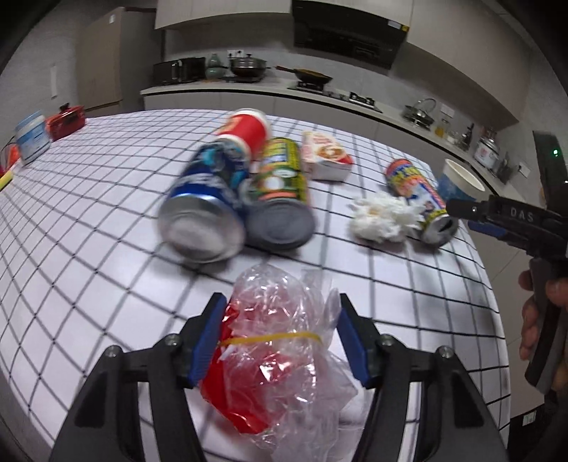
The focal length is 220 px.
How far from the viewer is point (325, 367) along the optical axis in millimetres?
82

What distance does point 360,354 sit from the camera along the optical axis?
73 mm

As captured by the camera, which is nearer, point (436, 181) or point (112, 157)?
point (112, 157)

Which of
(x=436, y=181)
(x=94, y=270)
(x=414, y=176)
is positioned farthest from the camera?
(x=436, y=181)

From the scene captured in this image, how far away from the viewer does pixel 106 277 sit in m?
0.140

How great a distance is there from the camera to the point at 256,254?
0.178 metres

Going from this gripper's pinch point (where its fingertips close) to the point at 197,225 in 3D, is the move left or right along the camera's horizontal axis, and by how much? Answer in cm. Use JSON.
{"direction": "left", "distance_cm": 5.0}

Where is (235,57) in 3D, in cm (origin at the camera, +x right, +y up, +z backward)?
(-40.9, 179.1, -150.4)

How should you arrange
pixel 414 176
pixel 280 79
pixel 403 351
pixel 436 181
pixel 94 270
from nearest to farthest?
pixel 403 351, pixel 94 270, pixel 414 176, pixel 436 181, pixel 280 79

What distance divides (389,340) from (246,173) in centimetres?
17.0

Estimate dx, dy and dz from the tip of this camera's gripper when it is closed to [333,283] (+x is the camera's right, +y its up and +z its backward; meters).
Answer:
(0.045, 0.003, -0.036)

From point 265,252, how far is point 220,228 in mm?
56

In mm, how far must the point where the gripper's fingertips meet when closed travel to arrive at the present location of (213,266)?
63

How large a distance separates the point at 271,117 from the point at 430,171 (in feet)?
1.372

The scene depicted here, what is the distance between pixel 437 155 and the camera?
125.5cm

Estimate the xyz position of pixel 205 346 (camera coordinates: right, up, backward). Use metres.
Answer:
(-0.029, -0.042, -0.079)

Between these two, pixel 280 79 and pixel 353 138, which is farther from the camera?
pixel 280 79

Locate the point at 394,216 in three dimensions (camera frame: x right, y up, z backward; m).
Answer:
(0.110, 0.024, -0.182)

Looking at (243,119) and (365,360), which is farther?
(243,119)

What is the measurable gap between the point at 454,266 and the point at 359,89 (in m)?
2.031

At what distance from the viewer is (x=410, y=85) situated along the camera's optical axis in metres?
1.320

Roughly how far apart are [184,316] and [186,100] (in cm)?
193.7

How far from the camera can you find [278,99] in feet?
4.359

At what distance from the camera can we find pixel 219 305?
0.341 ft

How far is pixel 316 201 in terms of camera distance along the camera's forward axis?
0.240m

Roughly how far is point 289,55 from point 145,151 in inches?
77.06

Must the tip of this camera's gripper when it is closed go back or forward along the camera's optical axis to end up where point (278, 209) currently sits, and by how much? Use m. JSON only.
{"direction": "forward", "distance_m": 0.022}
